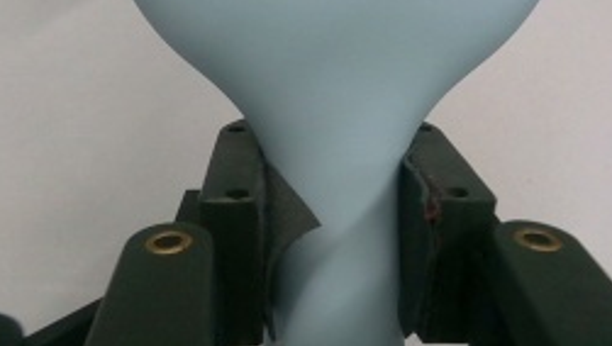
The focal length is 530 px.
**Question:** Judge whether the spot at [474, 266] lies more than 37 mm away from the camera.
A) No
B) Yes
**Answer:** B

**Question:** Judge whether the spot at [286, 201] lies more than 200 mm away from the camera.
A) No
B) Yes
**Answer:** A

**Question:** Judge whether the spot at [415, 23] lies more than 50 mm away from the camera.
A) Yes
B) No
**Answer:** A

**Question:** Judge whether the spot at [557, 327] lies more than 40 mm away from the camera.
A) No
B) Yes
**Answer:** B

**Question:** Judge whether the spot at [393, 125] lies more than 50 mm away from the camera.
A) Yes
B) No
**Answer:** A

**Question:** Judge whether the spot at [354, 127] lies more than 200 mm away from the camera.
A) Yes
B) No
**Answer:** B

